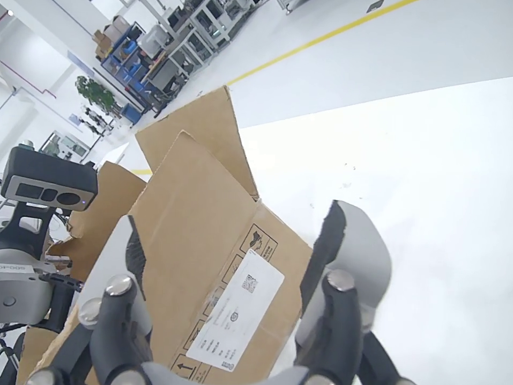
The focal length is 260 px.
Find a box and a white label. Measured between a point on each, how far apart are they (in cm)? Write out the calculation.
Box: pixel (200, 215), depth ≈ 24.4 cm
White label: pixel (220, 345), depth ≈ 28.0 cm
Difference across the image ≈ 14.1 cm
Depth difference = 28.0 - 24.4 = 3.6 cm
Straight-line distance = √(difference across the image² + depth difference²) = √(14.1² + 3.6²) = 14.6 cm
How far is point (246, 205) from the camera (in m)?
0.271
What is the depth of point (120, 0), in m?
5.020
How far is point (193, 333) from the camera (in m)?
0.259
